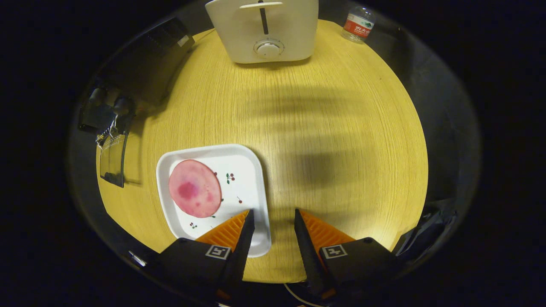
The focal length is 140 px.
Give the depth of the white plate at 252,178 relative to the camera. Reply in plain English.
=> The camera is 5.6 inches from the white plate at 252,178.
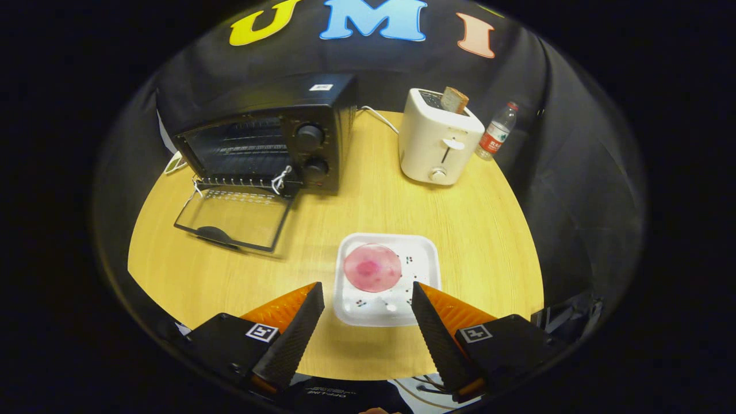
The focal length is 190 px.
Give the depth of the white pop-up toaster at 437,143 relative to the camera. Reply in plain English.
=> The camera is 10.8 inches from the white pop-up toaster at 437,143.
